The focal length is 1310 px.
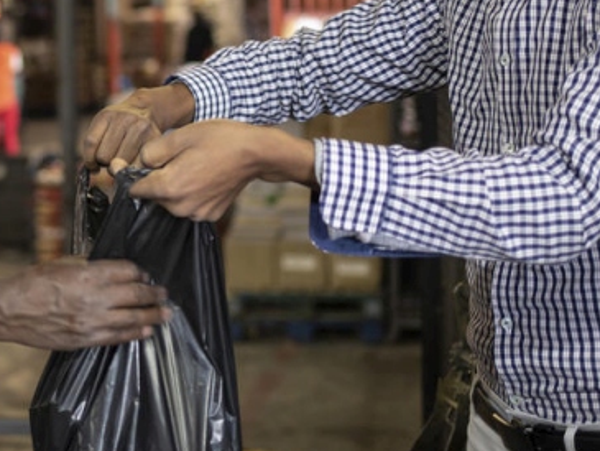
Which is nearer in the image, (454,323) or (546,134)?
(546,134)

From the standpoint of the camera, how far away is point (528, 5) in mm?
1904

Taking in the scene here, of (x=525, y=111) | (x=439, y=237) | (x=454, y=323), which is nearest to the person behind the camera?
(x=439, y=237)

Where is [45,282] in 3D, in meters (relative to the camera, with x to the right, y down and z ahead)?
(-0.31, 0.07, 1.61)

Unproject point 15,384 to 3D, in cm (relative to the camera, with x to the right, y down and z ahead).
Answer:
(-148, 83, 683)

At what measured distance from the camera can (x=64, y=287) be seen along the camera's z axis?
162 centimetres

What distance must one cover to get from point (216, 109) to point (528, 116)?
0.56m

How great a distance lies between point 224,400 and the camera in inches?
75.0

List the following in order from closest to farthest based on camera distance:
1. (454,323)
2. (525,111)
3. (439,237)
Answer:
1. (439,237)
2. (525,111)
3. (454,323)

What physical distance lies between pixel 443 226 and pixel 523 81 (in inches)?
15.3

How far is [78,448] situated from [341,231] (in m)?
0.53

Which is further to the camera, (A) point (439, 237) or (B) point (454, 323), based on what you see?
(B) point (454, 323)

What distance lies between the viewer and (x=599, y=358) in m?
1.90

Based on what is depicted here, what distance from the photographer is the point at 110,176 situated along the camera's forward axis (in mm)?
1968

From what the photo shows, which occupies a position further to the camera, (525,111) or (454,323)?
(454,323)

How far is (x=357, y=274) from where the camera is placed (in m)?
7.52

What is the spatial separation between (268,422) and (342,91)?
13.6ft

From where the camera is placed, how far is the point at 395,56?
2300 mm

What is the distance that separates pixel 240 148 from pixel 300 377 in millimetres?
5452

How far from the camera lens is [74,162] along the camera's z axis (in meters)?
8.28

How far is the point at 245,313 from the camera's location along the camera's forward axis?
7.71 m

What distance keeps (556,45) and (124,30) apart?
39.4 ft

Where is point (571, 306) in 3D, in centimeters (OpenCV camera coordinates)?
(37, 11, 190)
